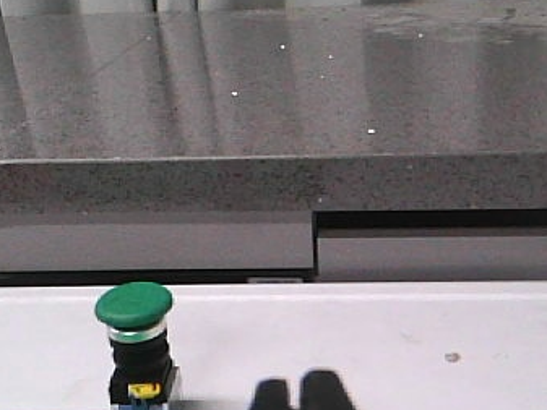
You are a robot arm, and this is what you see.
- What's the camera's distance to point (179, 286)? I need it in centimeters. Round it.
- roughly 58 cm
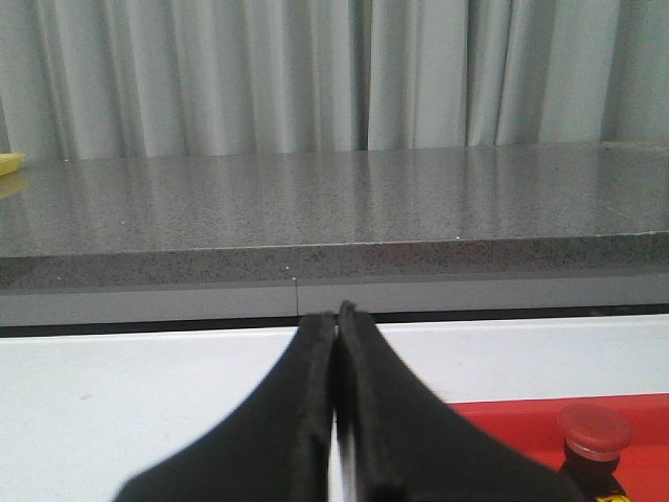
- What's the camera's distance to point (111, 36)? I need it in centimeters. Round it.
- roughly 104 cm
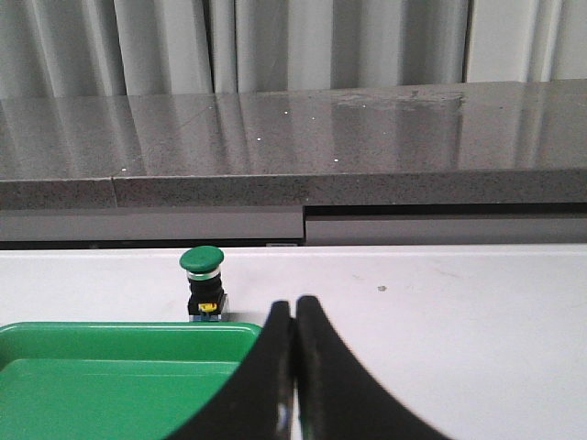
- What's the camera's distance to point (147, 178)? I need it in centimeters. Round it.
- roughly 53 cm
